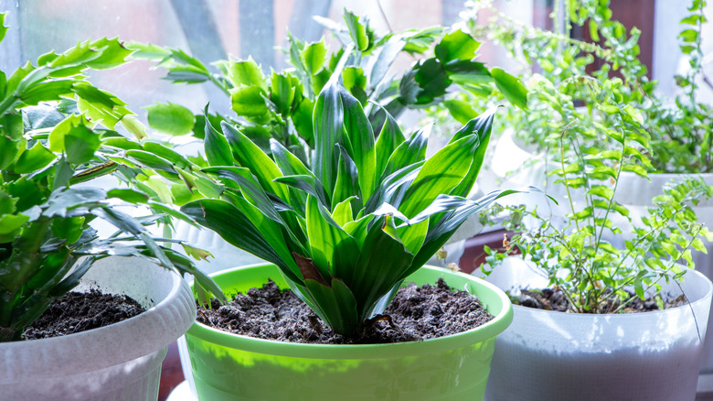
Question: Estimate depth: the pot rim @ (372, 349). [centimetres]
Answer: 62.0cm

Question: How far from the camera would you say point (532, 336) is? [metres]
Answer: 0.789m

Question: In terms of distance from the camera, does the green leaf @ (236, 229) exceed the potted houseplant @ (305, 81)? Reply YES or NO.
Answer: NO

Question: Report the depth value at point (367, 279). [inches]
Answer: 25.7in

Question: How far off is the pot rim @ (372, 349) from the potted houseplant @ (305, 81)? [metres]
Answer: 0.296m

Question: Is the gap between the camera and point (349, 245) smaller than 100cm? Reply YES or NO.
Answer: YES

